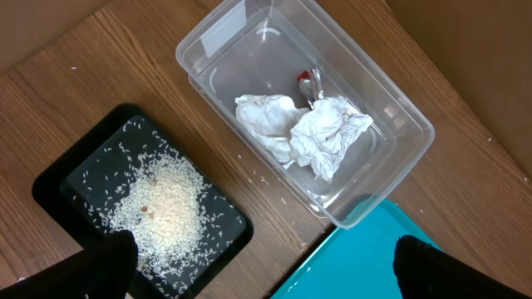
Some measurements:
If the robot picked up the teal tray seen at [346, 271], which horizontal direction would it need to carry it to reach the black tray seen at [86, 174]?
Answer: left
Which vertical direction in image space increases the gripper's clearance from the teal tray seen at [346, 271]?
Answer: up
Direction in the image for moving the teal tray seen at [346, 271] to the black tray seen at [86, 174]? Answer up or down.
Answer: up
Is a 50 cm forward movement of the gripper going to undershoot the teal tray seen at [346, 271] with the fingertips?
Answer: no
